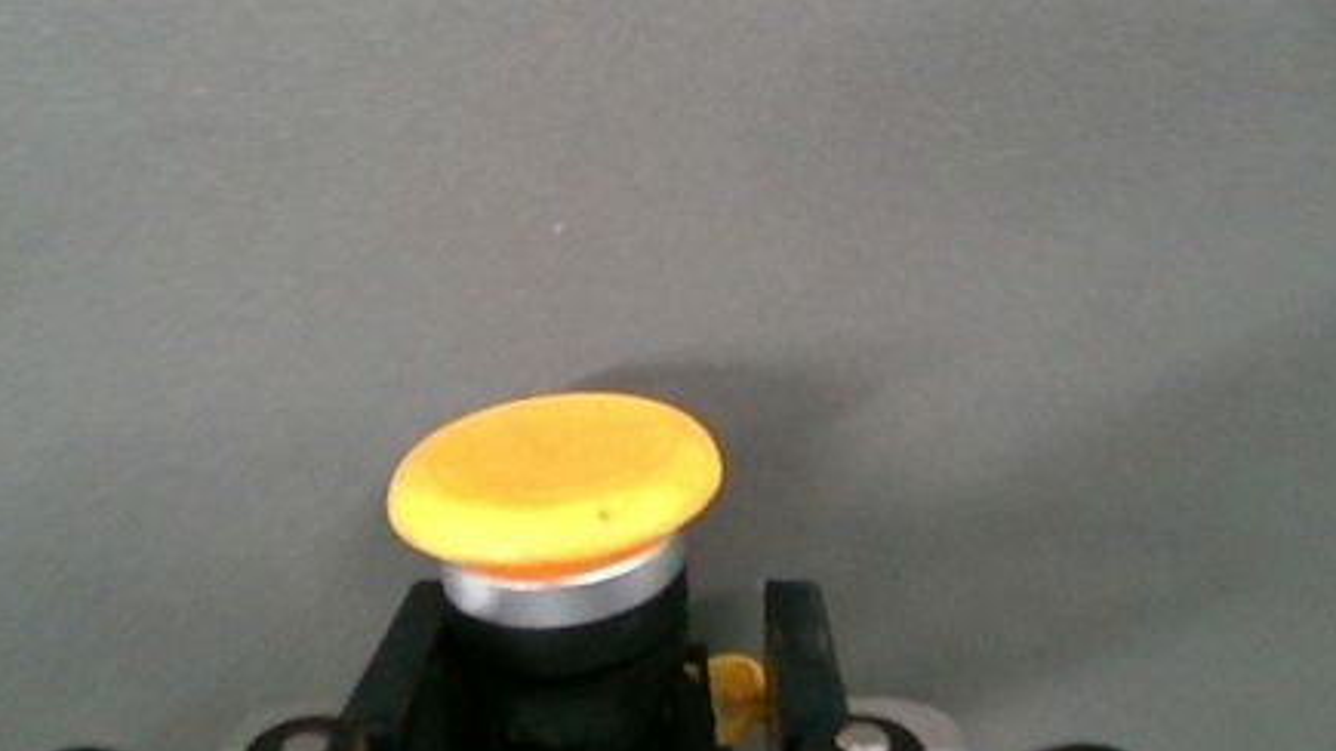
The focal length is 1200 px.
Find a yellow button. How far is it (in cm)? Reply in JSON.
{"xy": [558, 484], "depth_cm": 13.7}
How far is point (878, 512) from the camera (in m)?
0.182
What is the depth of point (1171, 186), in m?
0.174
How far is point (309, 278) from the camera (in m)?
0.172
